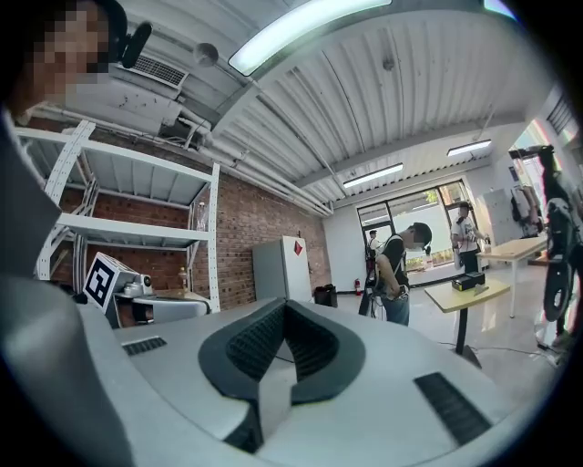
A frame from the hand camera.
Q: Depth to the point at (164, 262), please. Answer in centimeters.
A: The point at (164, 262) sits 97.4 centimeters from the camera.
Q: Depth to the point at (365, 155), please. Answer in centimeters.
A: The point at (365, 155) sits 199.0 centimeters from the camera.
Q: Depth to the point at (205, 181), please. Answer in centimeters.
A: The point at (205, 181) sits 84.5 centimeters from the camera.
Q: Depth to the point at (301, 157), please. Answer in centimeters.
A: The point at (301, 157) sits 214.4 centimeters from the camera.
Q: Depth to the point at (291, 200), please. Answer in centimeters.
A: The point at (291, 200) sits 279.8 centimeters from the camera.
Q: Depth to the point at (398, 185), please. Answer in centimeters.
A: The point at (398, 185) sits 301.8 centimeters from the camera.
